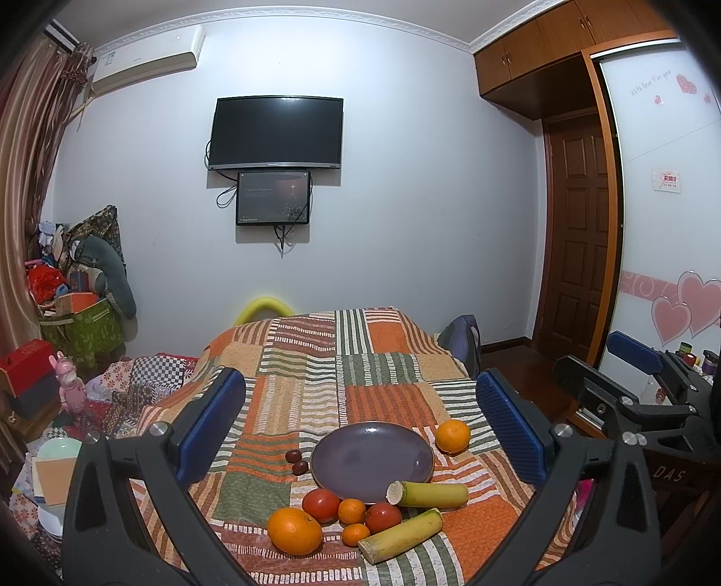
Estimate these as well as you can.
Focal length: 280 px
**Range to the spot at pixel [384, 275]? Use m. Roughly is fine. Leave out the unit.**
1.7

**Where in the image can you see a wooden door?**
[572, 235]

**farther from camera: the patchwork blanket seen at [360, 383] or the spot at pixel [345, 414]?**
patchwork blanket seen at [360, 383]

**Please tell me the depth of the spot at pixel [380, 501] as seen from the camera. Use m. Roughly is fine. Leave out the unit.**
0.3

